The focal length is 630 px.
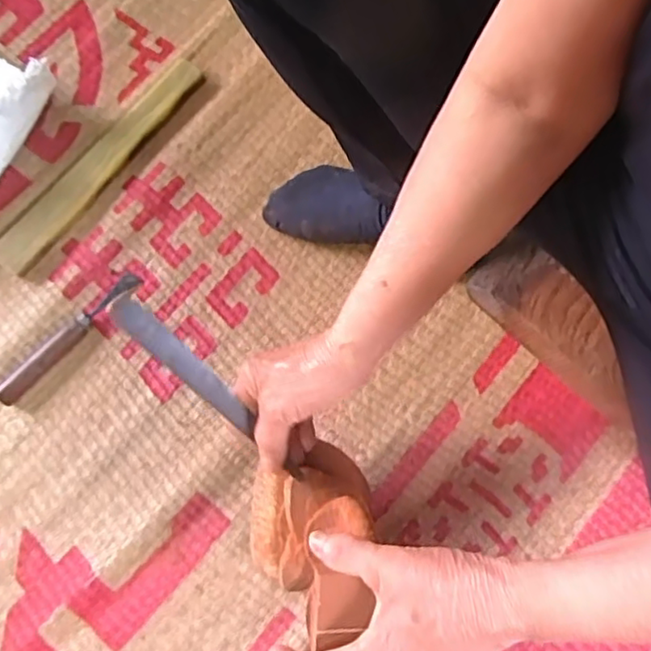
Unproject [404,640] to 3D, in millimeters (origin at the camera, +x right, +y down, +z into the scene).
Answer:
(44, 176, 373)

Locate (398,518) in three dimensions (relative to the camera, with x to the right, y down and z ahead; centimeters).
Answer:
(6.3, 16.6, 56.7)

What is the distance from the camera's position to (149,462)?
591 millimetres

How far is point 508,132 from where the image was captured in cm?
34.0

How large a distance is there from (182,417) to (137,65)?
1.276 ft

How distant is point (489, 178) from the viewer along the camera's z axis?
1.162 feet

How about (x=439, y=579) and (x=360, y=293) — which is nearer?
(x=439, y=579)

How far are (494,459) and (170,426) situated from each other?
29.8cm

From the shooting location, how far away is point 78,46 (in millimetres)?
670

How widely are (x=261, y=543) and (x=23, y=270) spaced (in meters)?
0.344

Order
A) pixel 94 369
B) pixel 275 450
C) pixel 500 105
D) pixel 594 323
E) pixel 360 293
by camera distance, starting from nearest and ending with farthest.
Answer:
pixel 500 105
pixel 360 293
pixel 275 450
pixel 594 323
pixel 94 369

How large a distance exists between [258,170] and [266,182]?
0.67 inches

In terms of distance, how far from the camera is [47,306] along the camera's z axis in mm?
612

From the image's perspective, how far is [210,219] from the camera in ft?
2.091

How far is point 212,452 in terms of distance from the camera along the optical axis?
589mm

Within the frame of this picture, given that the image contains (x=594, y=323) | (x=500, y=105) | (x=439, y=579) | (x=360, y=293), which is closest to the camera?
(x=500, y=105)

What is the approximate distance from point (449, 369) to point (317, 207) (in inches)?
7.75

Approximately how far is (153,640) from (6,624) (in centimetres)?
12.8

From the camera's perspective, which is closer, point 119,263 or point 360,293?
point 360,293

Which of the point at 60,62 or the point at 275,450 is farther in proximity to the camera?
the point at 60,62

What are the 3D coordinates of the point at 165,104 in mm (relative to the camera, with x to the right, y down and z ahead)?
(-167, -232, 648)

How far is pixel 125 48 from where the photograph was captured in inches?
26.79

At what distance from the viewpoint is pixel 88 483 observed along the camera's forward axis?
58.8 cm
